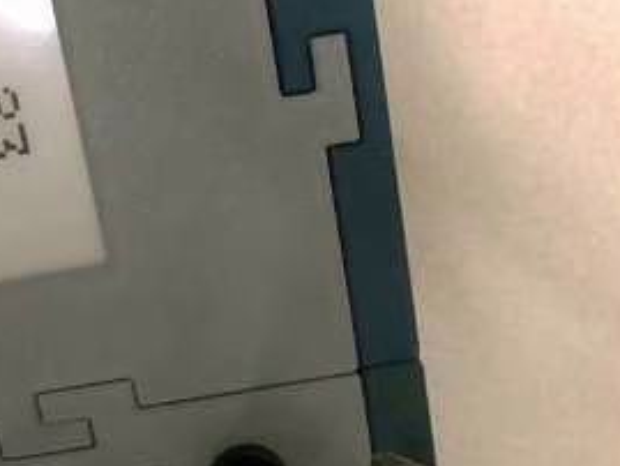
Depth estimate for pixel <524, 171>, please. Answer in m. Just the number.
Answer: 0.245
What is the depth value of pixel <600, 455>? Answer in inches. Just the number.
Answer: 10.2
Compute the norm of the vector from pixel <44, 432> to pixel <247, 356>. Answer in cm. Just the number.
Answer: 3.7
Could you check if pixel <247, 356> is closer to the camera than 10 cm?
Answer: no
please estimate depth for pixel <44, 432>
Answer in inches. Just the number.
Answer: 6.4
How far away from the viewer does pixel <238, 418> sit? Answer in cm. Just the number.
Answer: 16.3
